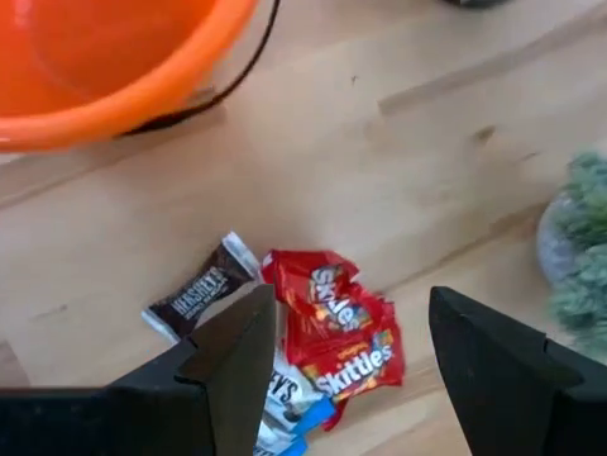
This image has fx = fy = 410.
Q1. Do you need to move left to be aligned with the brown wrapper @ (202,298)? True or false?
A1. True

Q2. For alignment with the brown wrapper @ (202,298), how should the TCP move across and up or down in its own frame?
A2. 0.078 m left / 0.064 m down

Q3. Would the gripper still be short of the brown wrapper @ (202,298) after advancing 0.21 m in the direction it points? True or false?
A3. False

